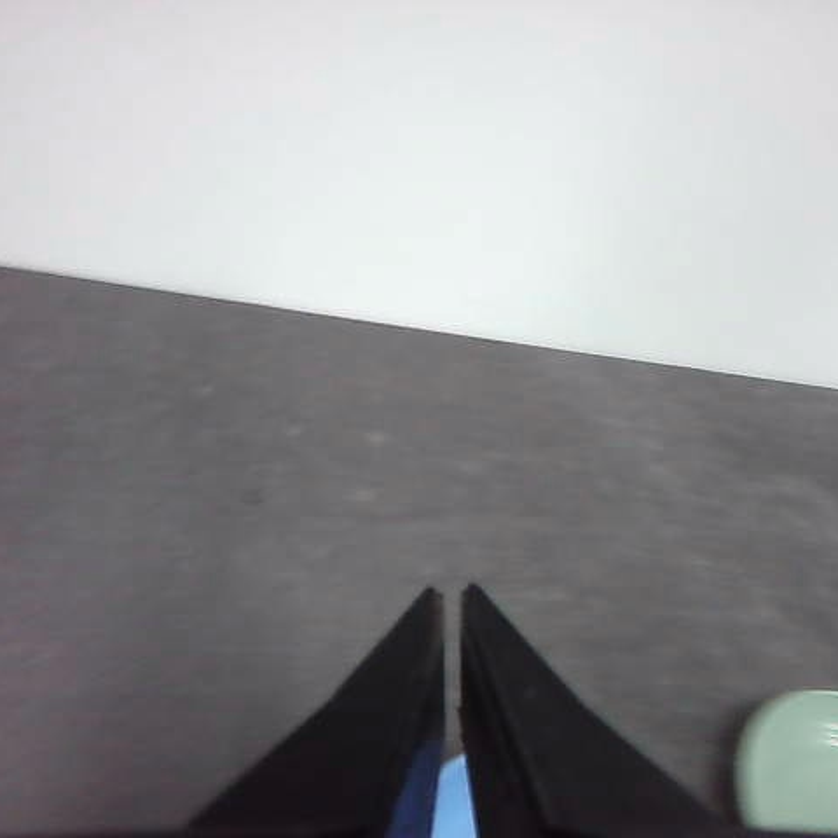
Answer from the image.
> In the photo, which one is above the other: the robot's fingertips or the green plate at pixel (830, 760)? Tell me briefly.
The robot's fingertips appear above the green plate at pixel (830, 760) in the photo.
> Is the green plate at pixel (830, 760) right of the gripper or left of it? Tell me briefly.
Easy: right.
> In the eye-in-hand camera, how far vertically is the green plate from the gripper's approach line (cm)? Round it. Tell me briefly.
Move 28 centimetres down.
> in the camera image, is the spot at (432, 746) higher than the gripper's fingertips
No.
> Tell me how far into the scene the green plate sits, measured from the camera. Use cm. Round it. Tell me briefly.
About 47 centimetres.
